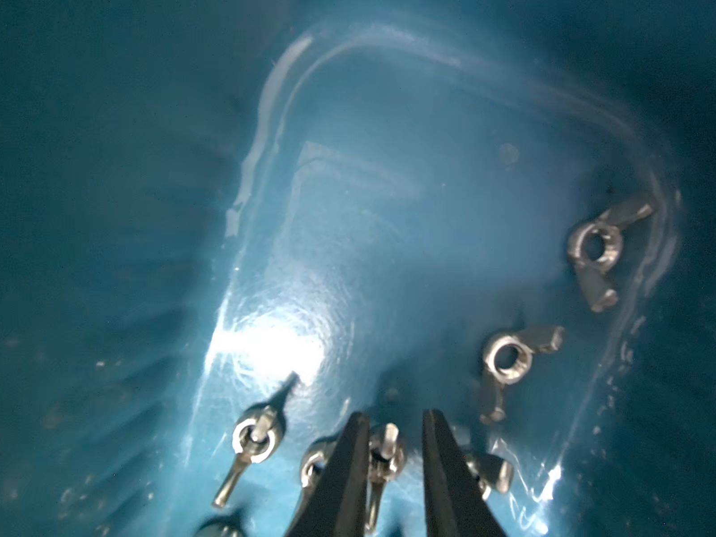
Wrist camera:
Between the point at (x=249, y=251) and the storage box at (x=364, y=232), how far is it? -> They're about 4.0 centimetres apart.
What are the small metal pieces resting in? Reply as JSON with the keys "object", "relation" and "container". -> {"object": "wing nuts", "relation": "in", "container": "blue bin"}
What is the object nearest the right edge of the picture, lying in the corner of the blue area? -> It is a silver metal wing nut.
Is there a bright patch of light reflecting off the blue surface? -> Yes, a bright white glare shows on the blue surface.
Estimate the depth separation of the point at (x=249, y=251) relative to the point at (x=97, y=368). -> The gap is 2.7 centimetres.
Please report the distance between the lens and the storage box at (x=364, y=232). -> That's 10.3 centimetres.
